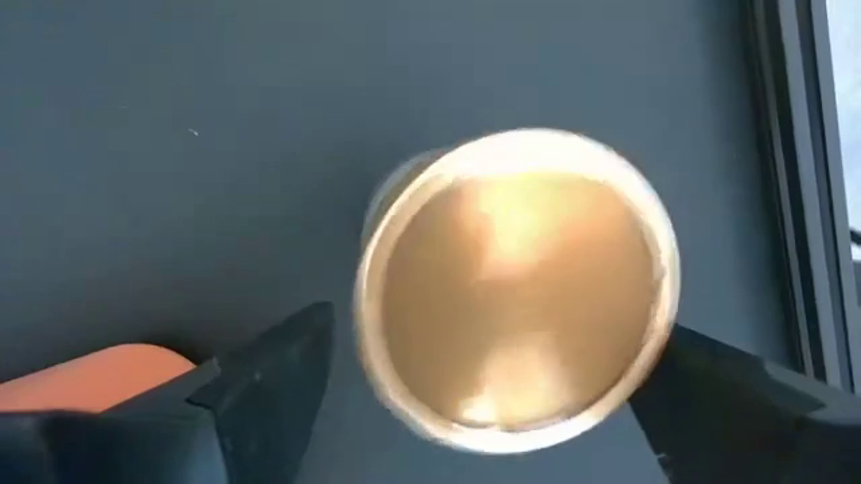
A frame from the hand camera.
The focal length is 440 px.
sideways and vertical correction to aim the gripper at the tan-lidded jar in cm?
right 0.5 cm / up 1.6 cm

